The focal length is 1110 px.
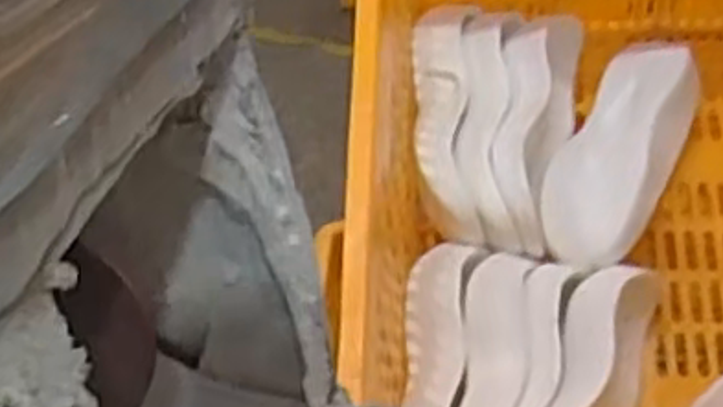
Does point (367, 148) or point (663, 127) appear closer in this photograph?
point (367, 148)

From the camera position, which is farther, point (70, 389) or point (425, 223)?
point (425, 223)

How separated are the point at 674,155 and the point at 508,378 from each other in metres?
0.330

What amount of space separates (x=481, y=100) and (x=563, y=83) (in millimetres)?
125

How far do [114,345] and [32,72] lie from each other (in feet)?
0.492

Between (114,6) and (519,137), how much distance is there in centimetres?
86.0

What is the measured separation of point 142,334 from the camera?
40.2cm

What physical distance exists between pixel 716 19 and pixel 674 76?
14.1cm

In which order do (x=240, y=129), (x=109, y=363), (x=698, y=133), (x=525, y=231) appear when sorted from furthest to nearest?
(x=698, y=133)
(x=525, y=231)
(x=240, y=129)
(x=109, y=363)

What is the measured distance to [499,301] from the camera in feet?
3.449

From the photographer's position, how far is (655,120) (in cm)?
115.7

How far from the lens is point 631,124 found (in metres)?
1.160

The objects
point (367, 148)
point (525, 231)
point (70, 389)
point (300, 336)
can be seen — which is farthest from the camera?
point (525, 231)

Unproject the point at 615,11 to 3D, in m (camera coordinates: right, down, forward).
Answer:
(0.290, -0.219, 1.265)

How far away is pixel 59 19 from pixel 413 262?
825 millimetres

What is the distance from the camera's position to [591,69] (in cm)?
130.2

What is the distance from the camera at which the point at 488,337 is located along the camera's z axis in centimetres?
102.3

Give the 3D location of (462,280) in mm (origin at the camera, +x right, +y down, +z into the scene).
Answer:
(97, 74, 1060)

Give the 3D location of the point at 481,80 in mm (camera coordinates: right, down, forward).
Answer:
(127, -131, 1177)

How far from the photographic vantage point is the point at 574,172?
3.709 feet

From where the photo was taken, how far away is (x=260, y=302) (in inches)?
21.79

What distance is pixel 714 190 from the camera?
1213mm

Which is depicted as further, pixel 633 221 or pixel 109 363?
pixel 633 221
